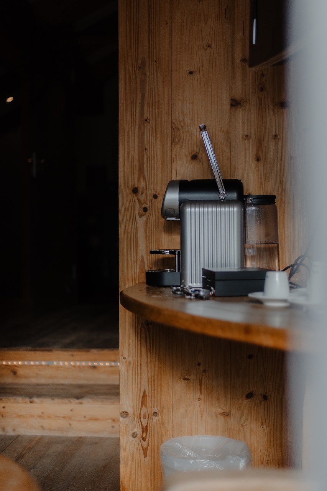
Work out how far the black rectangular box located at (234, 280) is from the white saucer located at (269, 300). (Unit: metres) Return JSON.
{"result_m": 0.14}
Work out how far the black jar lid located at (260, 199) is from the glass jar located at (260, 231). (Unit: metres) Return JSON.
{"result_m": 0.10}
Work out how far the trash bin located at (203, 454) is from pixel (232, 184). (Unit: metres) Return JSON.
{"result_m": 0.88}
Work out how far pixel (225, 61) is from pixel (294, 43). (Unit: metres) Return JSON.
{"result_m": 0.42}
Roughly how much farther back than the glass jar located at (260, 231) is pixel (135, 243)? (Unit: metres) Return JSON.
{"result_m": 0.29}
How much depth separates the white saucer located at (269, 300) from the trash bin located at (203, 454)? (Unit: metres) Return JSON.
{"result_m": 0.66}
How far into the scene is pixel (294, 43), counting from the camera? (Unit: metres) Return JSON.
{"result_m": 1.82}
